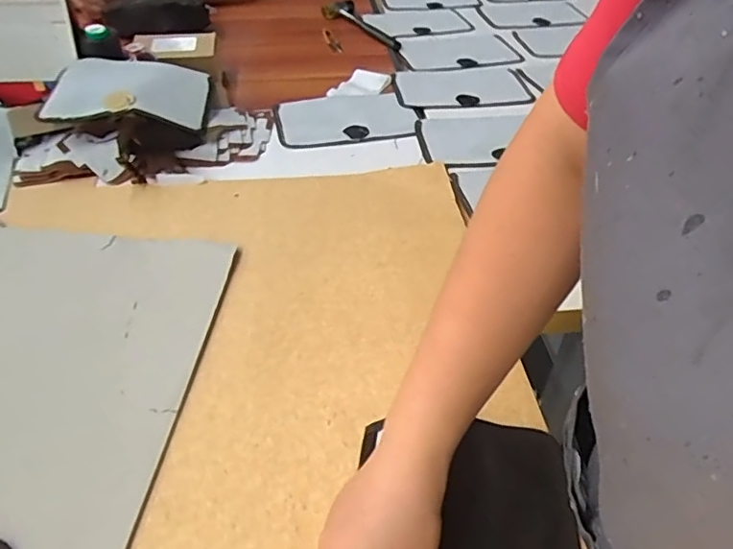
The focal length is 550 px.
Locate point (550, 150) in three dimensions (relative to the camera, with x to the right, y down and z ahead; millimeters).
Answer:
(105, -71, 314)

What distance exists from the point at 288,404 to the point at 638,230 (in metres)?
0.35

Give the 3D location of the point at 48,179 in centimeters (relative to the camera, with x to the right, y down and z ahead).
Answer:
(-40.4, -12.1, 69.5)

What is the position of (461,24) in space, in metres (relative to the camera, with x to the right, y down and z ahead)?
(0.195, -0.510, 1.117)

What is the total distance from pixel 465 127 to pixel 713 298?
2.320 feet

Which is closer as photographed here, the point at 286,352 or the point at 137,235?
the point at 286,352

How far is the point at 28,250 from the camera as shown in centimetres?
57.5

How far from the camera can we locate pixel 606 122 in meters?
0.21

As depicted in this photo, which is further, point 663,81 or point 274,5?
point 274,5

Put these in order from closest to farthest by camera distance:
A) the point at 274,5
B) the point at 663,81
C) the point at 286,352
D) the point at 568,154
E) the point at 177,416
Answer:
the point at 663,81, the point at 568,154, the point at 177,416, the point at 286,352, the point at 274,5

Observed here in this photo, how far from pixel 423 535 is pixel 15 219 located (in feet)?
1.91

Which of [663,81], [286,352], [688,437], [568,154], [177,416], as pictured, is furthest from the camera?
[286,352]

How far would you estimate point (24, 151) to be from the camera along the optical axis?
726 mm

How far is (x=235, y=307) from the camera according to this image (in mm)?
544

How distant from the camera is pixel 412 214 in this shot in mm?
661

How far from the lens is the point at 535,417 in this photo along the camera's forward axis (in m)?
0.45

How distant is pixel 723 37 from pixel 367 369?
378 mm

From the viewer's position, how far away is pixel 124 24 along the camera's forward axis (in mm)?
913

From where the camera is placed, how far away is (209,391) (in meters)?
0.47

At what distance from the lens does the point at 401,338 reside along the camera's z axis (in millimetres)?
517

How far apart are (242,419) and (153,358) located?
110mm

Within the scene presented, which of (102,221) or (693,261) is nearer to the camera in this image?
(693,261)

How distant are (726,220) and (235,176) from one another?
632 mm
